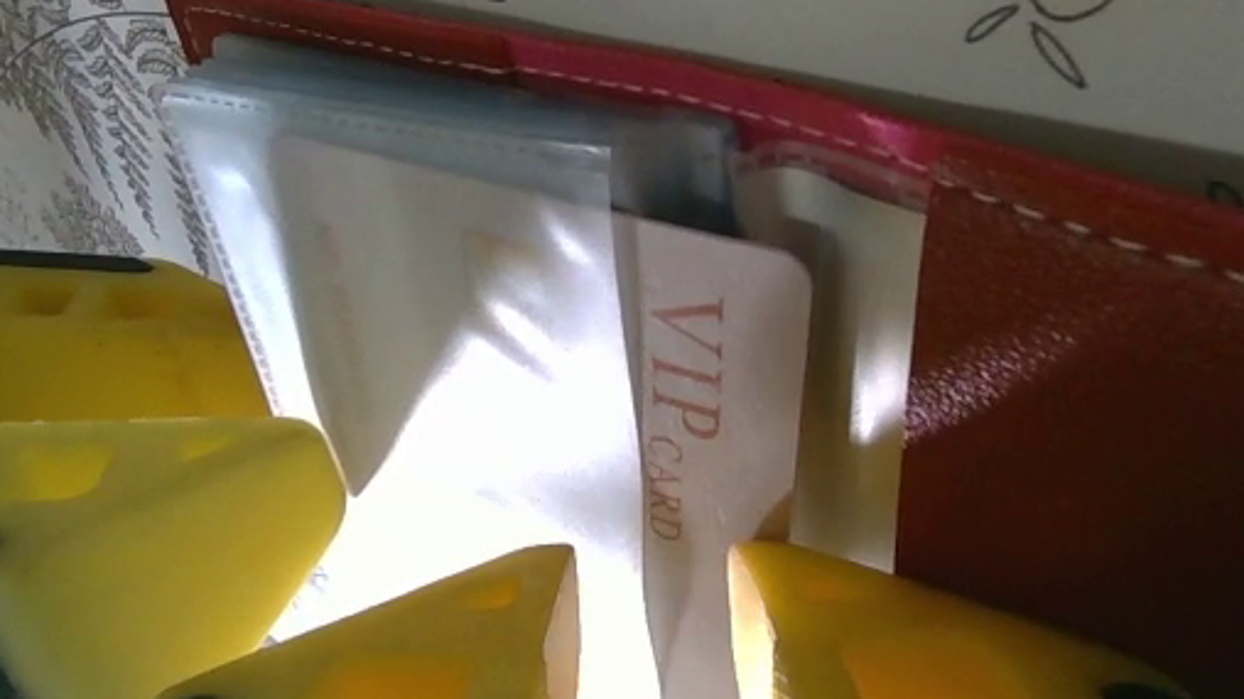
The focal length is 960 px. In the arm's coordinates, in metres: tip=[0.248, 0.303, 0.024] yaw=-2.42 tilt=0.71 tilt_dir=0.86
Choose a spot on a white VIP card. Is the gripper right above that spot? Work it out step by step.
White VIP card: pixel (705, 420)
Going straight down, the gripper lands at: (688, 560)
Error right in the picture ≈ 0.001 m
Error up in the picture ≈ 0.019 m
Picture right, in the arm's axes = (cos(yaw), sin(yaw)) = (cos(-2.42), sin(-2.42)) = (-0.751, -0.661)
Picture up, in the arm's axes = (-sin(yaw), cos(yaw)) = (0.661, -0.751)
Move = error right · picture right + error up · picture up = 0.001 · (-0.751, -0.661) + 0.019 · (0.661, -0.751) = (0.012, -0.015) m
Target = tip + move = (0.248, 0.303) + (0.012, -0.015) = (0.260, 0.288) m
Distance to move = √(0.012² + (-0.015)²) = 0.019 m
Lined up (within 0.02 m)? 0.019 < 0.02, so yes
